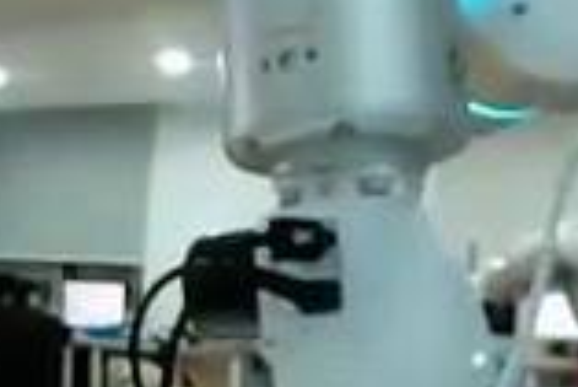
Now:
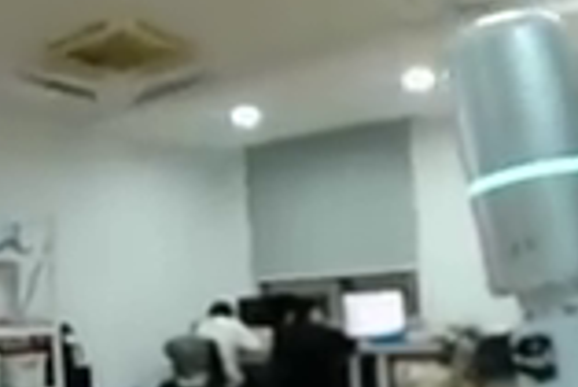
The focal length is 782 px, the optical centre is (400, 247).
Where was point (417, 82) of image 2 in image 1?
[173, 65]
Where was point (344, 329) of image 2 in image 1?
[62, 317]
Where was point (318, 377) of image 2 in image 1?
[30, 364]
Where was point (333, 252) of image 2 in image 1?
[59, 235]
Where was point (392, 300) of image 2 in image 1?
[113, 292]
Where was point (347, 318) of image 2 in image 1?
[66, 306]
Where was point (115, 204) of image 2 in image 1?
out of view
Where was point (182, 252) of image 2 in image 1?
out of view
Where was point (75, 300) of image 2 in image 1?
out of view
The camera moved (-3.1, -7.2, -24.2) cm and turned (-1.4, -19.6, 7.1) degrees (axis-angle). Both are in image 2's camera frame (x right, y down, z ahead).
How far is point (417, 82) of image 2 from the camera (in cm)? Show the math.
In image 1: (173, 65)
Lens distortion: too large to triangulate
Depth by eye ≈ 514.0 cm
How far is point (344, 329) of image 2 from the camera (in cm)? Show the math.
In image 1: (62, 317)
Lens distortion: too large to triangulate
Depth by eye ≈ 541.6 cm
